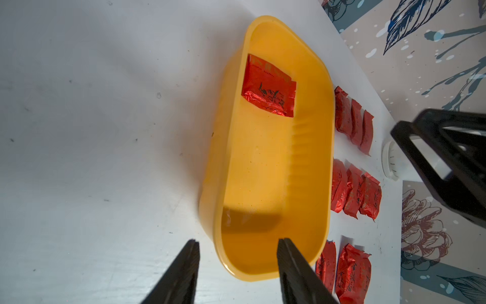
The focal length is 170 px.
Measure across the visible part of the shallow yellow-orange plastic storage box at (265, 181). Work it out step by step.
Actual size ≈ 23.9 cm
Endpoints: (260, 279), (275, 18)
Size in pixels = √((275 - 260)² + (279 - 18)²) = 261 px
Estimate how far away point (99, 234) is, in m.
0.139
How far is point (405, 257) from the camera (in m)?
0.615
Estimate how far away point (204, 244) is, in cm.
18.8
